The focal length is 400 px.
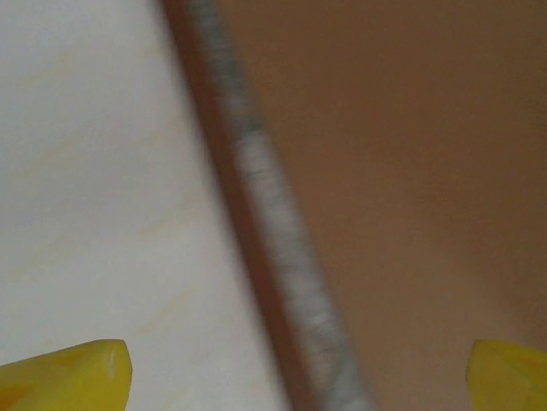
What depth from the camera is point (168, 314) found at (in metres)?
0.196

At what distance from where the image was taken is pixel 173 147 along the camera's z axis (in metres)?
0.206

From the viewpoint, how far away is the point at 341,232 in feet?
0.700

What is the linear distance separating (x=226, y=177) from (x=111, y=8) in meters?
0.105

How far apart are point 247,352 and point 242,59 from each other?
15.1cm

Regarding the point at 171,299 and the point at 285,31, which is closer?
the point at 171,299

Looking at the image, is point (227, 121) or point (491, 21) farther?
point (491, 21)

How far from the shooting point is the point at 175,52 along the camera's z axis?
21.2 cm

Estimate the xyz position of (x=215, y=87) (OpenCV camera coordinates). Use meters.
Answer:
(-0.030, -0.062, 0.212)

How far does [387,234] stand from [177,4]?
0.166m

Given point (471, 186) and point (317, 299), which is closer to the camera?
point (317, 299)

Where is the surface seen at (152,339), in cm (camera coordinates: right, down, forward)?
(-5.8, 6.4, 19.3)

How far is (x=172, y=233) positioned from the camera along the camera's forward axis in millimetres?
201

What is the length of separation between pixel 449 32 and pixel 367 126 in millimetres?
83

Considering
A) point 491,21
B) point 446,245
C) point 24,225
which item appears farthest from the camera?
point 491,21

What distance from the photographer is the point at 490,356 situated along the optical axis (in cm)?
8.1

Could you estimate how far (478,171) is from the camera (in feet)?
0.754

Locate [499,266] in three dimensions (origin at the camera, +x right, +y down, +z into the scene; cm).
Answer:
(13.0, 3.5, 22.4)

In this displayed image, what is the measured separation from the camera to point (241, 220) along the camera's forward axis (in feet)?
0.677

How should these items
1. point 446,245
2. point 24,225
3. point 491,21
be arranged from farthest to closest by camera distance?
point 491,21
point 446,245
point 24,225

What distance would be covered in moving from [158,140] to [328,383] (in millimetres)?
150

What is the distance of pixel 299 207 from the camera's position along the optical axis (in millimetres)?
211

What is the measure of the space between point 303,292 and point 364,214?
0.053 metres
